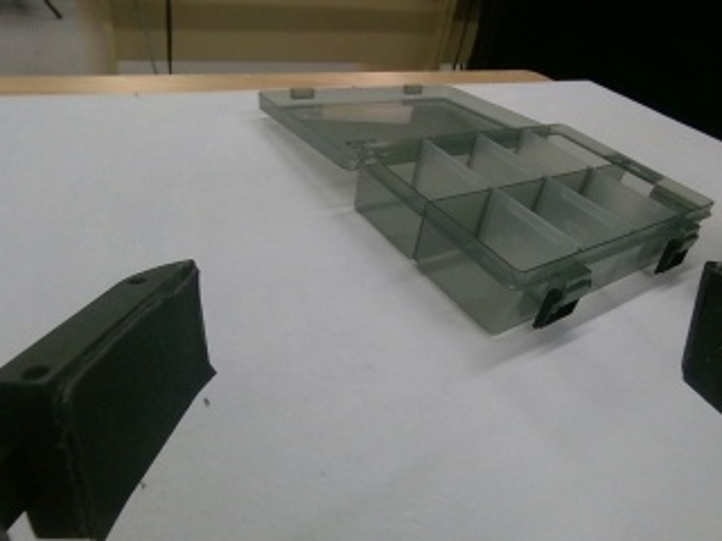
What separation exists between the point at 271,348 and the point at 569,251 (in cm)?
14.8

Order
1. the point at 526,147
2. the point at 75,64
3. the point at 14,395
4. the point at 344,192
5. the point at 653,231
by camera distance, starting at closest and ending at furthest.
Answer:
the point at 14,395 < the point at 653,231 < the point at 344,192 < the point at 526,147 < the point at 75,64

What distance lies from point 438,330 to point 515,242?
0.07m

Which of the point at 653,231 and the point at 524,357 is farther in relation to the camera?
the point at 653,231

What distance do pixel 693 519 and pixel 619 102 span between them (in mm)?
564

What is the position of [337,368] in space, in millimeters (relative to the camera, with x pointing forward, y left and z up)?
(205, 10, -41)

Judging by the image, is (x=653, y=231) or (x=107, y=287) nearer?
(x=107, y=287)

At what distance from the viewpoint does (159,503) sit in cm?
15.3

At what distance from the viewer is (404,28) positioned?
66.56 inches

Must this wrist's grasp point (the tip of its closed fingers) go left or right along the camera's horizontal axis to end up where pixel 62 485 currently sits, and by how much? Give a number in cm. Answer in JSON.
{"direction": "left", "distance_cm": 5.3}

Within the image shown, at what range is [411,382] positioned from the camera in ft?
0.67

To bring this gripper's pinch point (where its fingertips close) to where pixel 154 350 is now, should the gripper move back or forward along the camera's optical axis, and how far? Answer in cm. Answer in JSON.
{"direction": "back", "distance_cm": 3.5}

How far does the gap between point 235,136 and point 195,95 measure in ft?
0.27

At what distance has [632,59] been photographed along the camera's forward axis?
1.07 metres

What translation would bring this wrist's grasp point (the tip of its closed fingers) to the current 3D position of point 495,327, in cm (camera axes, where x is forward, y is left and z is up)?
(11.8, -4.7, -2.1)

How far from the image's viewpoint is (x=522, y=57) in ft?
4.49

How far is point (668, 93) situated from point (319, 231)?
1.07 m

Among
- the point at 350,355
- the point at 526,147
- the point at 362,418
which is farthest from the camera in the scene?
the point at 526,147

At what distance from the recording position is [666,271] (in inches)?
11.99

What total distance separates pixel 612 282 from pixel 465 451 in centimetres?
16.0

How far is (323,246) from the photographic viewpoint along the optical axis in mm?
270

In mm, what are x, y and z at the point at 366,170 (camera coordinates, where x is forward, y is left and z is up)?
(278, -4, 57)

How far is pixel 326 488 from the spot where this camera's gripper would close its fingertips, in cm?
8.9

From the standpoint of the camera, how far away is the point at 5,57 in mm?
2130

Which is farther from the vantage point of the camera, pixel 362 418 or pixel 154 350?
pixel 362 418

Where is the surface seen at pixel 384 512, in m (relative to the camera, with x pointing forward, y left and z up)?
(0.160, -0.008, -0.080)

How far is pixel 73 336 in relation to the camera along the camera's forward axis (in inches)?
2.62
